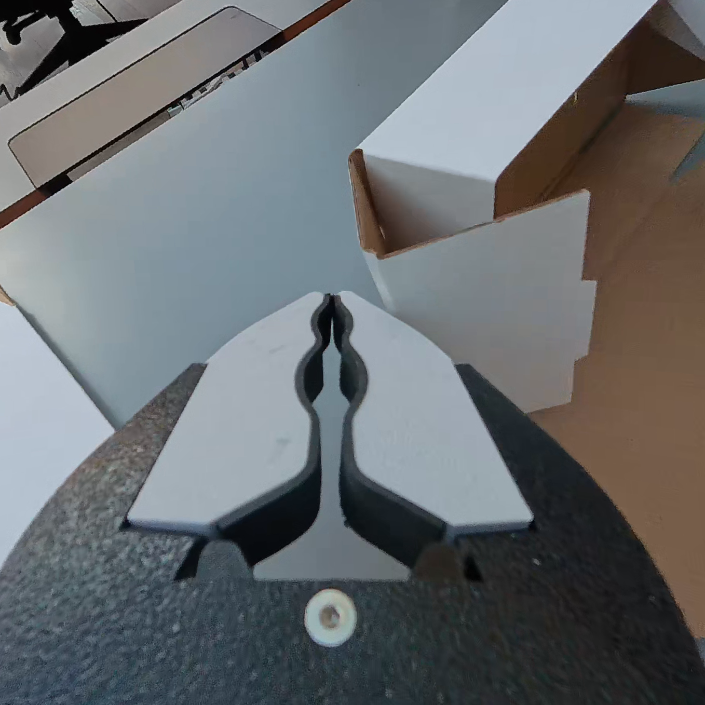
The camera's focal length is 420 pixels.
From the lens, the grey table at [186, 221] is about 0.28m away.
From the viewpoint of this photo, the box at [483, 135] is 0.12m away.
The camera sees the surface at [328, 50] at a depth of 0.34m.
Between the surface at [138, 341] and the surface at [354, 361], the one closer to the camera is the surface at [354, 361].
